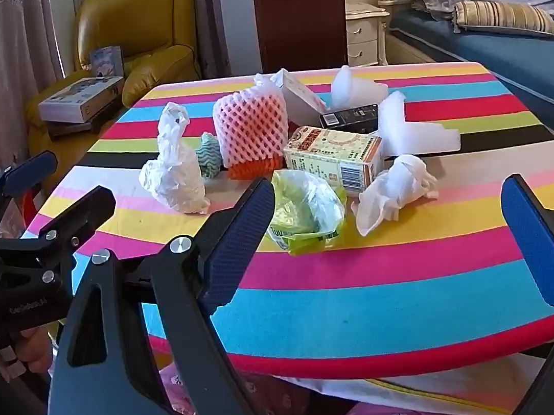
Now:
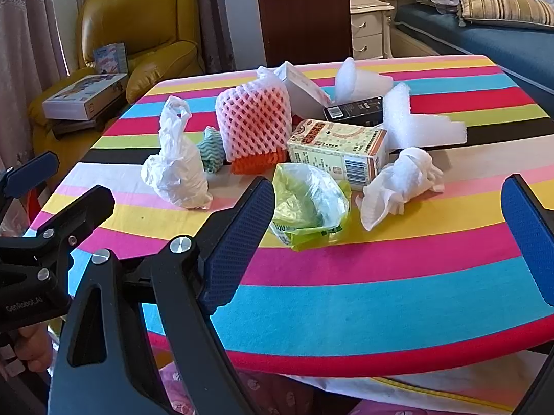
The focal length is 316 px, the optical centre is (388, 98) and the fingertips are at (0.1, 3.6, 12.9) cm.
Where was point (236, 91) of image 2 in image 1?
[234, 98]
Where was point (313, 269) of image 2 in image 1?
[310, 273]
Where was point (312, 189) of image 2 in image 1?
[309, 195]
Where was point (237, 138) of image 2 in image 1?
[235, 144]
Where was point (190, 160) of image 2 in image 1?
[189, 165]
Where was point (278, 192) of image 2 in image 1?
[277, 195]
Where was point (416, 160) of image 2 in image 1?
[411, 167]
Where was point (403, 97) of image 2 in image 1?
[398, 104]
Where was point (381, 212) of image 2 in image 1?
[376, 217]
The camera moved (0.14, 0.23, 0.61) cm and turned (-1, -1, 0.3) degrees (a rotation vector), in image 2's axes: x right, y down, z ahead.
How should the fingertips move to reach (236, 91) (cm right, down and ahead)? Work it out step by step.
Same point in image 1: (234, 98)
Lens distortion: too large to triangulate
Depth ≈ 32.4 cm
Right of the camera ≈ -16.9 cm
Down from the camera ≈ -0.8 cm
Offset = (right, down, depth) − fingertips = (-16.9, -0.8, 32.4) − (0.1, 3.6, 12.9) = (-17.0, -4.4, 19.5) cm
Between the fingers? no
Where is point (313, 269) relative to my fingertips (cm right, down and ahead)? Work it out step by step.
Same point in image 1: (310, 273)
Lens distortion: too large to triangulate
Depth ≈ 23.2 cm
Right of the camera ≈ -6.3 cm
Down from the camera ≈ 14.4 cm
Offset = (right, down, depth) − fingertips = (-6.3, 14.4, 23.2) − (0.1, 3.6, 12.9) = (-6.4, 10.8, 10.3) cm
Between the fingers? no
